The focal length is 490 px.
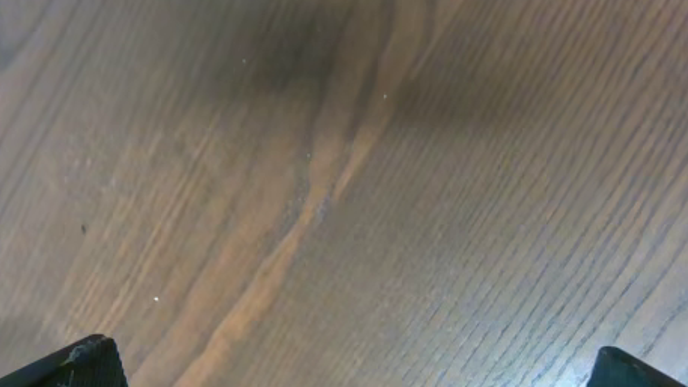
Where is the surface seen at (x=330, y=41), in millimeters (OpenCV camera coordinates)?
(-7, -84, 271)

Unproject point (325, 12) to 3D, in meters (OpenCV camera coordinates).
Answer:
(-0.010, -0.100, 0.272)

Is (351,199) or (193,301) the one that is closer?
(351,199)

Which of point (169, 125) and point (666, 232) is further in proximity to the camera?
point (169, 125)

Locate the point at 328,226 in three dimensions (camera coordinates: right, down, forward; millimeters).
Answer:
(-8, 18, 271)

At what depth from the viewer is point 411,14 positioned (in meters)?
0.26

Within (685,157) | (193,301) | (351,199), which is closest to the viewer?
(685,157)

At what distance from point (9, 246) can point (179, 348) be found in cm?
15.8

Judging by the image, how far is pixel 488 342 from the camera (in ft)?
0.80

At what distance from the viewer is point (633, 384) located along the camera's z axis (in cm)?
7.8

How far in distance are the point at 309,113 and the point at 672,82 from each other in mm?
177

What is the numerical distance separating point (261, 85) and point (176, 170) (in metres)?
0.08

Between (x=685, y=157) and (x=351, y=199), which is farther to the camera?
(x=351, y=199)

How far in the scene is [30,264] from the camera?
0.34 metres

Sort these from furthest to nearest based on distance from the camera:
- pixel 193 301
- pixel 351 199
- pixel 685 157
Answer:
pixel 193 301, pixel 351 199, pixel 685 157

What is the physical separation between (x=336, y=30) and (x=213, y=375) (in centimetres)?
21.6

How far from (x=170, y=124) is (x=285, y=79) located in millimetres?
82

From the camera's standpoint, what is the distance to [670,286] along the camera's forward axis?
219 mm

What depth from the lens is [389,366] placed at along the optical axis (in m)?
0.26

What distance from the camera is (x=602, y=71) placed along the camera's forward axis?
0.747 feet

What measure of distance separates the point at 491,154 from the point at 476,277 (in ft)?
0.21

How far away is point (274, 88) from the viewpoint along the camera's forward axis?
0.925 feet

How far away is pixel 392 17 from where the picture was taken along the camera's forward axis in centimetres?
26.0
